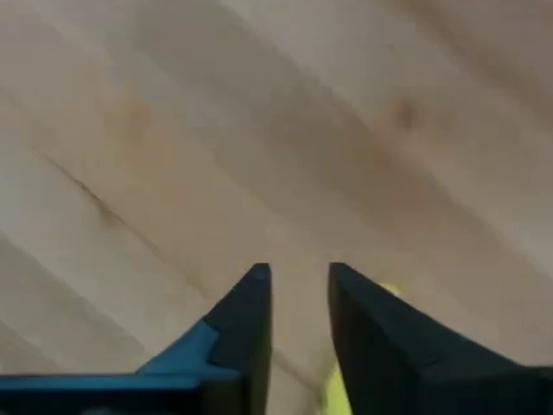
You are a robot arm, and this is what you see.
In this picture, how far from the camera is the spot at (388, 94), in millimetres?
About 139 millimetres.
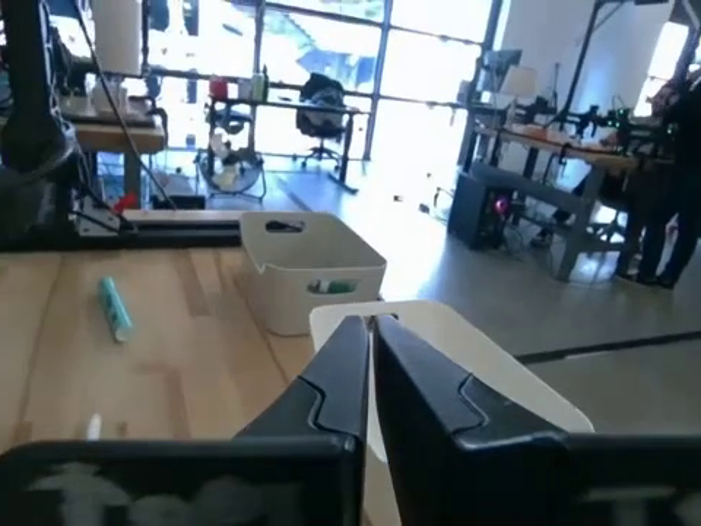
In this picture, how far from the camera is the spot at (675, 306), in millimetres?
About 3026 millimetres.
